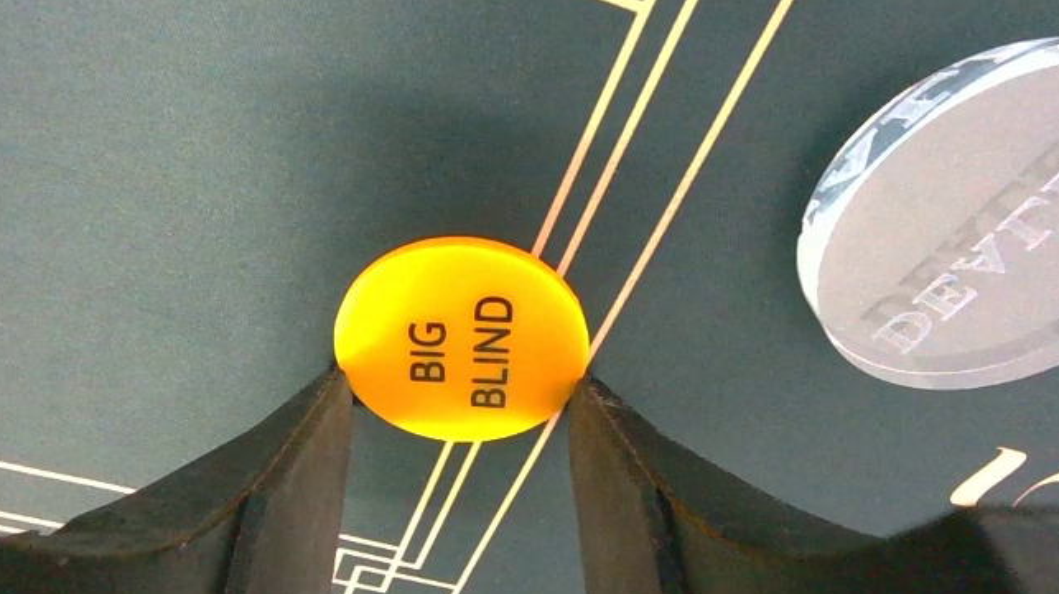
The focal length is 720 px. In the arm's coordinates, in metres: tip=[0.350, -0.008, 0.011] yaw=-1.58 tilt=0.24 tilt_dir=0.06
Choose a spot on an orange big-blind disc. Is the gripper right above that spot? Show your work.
Orange big-blind disc: pixel (460, 334)
Going straight down, the gripper lands at: (457, 387)
Error right in the picture ≈ 0.001 m
Error up in the picture ≈ 0.019 m
Picture right, in the arm's axes = (cos(yaw), sin(yaw)) = (cos(-1.58), sin(-1.58)) = (-0.009, -1.000)
Picture up, in the arm's axes = (-sin(yaw), cos(yaw)) = (1.000, -0.009)
Move = error right × picture right + error up × picture up = 0.001 × (-0.009, -1.000) + 0.019 × (1.000, -0.009) = (0.019, -0.001) m
New position = tip + move = (0.350, -0.008) + (0.019, -0.001) = (0.369, -0.009) m
Distance to move = √(0.019² + (-0.001)²) = 0.019 m
Lined up (within 0.02 m)? 0.019 < 0.02, so yes
